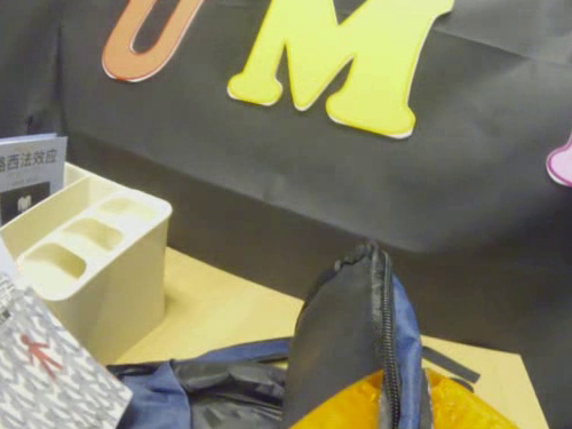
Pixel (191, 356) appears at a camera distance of 48.6 cm.
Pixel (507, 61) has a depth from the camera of 45.1 cm.
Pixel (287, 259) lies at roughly 67.2 cm from the camera.
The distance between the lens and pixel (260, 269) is 71.3 cm.
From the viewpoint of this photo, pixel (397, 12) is 52.2 cm away.
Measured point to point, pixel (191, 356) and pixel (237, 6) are 72.1 cm apart.
